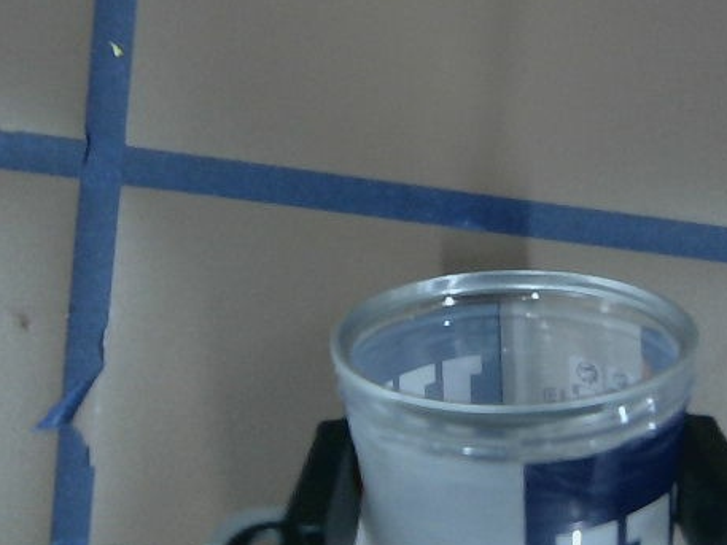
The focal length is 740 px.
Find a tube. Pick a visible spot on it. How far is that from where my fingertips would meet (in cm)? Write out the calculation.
Where the fingertips would meet: at (514, 457), depth ≈ 16.0 cm
Tube: at (516, 355), depth ≈ 18.1 cm
Forward = object depth - fingertip depth = 18.1 - 16.0 = 2.1 cm
Right of the fingertips ≈ 0.2 cm
Down from the fingertips ≈ -1.7 cm
Total distance = √(forward² + right² + down²) = √(2.1² + 0.2² + (-1.7)²) = 2.7 cm
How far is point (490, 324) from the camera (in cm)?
18.1
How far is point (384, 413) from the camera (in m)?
0.129
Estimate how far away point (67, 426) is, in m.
0.191
